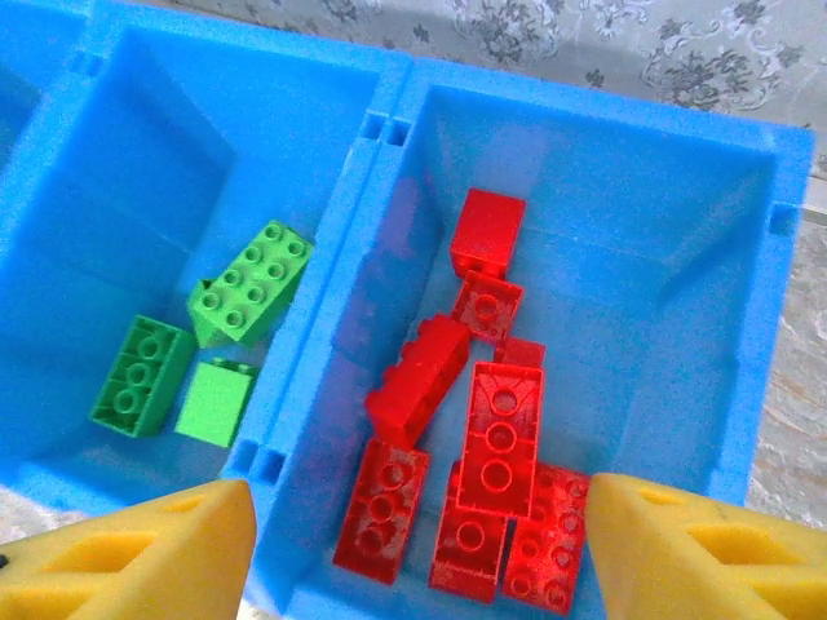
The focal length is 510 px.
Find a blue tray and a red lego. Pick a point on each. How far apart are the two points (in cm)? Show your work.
Blue tray: pixel (185, 129), depth ≈ 28.9 cm
Red lego: pixel (392, 474), depth ≈ 25.6 cm
Gap across the image ≈ 22.3 cm
Depth gap = 28.9 − 25.6 = 3.3 cm
Total distance = √(gap across the image² + depth gap²) = √(22.3² + 3.3²) = 22.5 cm
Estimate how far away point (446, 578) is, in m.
0.240
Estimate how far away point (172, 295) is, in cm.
31.8
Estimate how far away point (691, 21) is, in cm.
24.5
